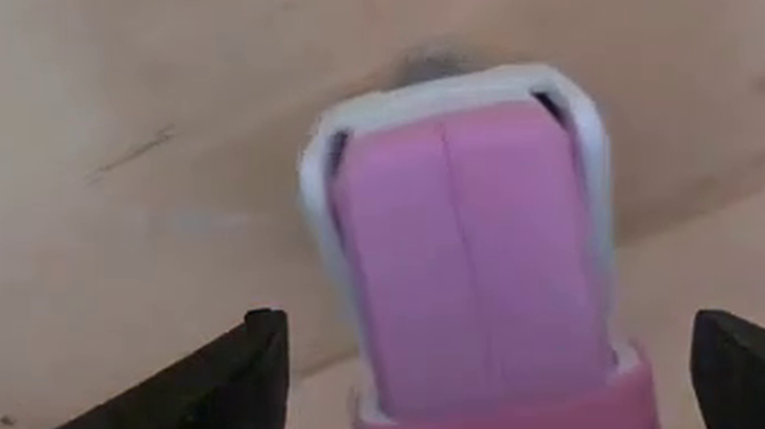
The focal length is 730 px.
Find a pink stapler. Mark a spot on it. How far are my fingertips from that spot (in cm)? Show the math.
Where the fingertips would meet: pixel (500, 350), depth ≈ 11.0 cm
Pink stapler: pixel (454, 162), depth ≈ 6.1 cm
Ahead = object depth − fingertip depth = 6.1 − 11.0 = -4.9 cm
Right of the fingertips ≈ -0.8 cm
Down from the fingertips ≈ -2.4 cm
Distance = √(ahead² + right² + down²) = √((-4.9)² + (-0.8)² + (-2.4)²) = 5.5 cm
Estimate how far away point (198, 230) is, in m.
0.113
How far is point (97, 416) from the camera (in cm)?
7.2
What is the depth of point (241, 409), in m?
0.085
